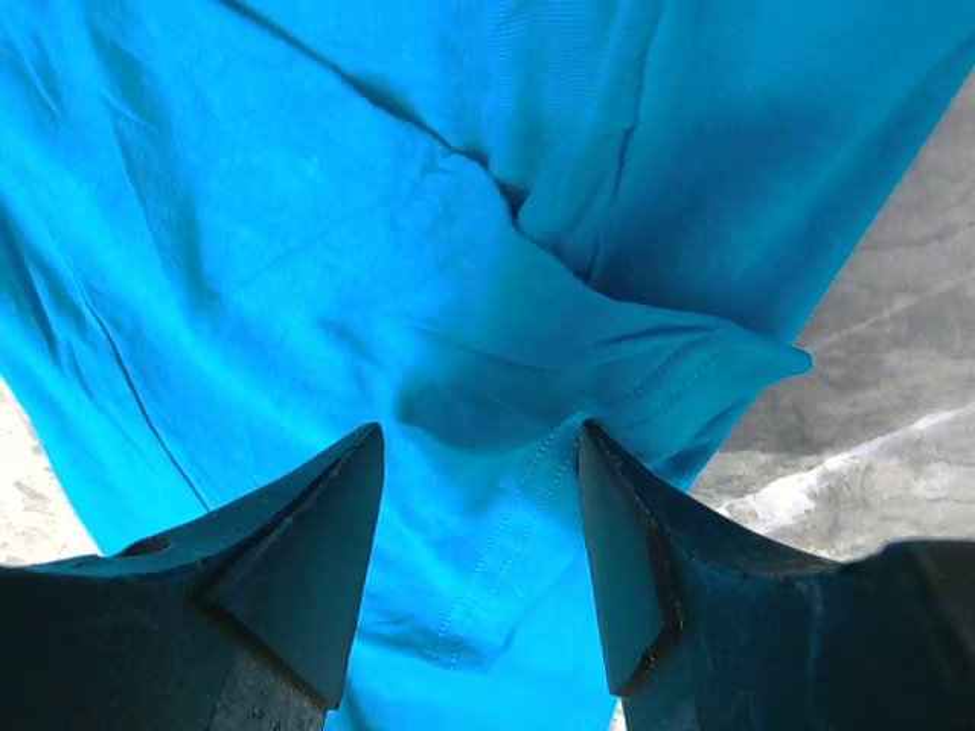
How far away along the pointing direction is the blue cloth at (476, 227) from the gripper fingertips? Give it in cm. Along where the gripper points, the separation between its tips and the blue cloth is 1.9 cm.
